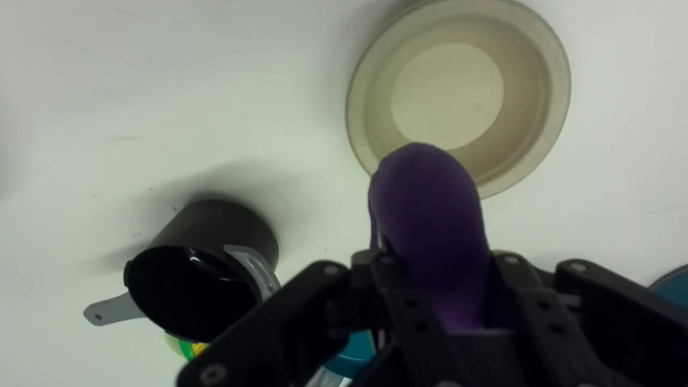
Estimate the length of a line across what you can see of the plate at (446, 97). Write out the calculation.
Physical size ~ 15.1 cm
Edge pixels: (356, 69), (565, 114)
Size in pixels = sqrt((565 - 356)**2 + (114 - 69)**2) = 214 px
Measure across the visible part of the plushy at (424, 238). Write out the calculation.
Physical size ~ 3.5 cm
Edge pixels: (390, 245), (484, 227)
Size in pixels = sqrt((484 - 390)**2 + (245 - 227)**2) = 96 px
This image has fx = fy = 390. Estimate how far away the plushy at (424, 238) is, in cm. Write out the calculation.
Distance from the camera = focal length * physical size / size in pixels = 390 * 3.5 / 96 = 14.2 cm
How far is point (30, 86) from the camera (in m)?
0.330
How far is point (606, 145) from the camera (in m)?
0.331
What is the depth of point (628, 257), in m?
0.389
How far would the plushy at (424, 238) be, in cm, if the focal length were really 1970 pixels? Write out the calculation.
Distance from the camera = focal length * physical size / size in pixels = 1970 * 3.5 / 96 = 71.8 cm
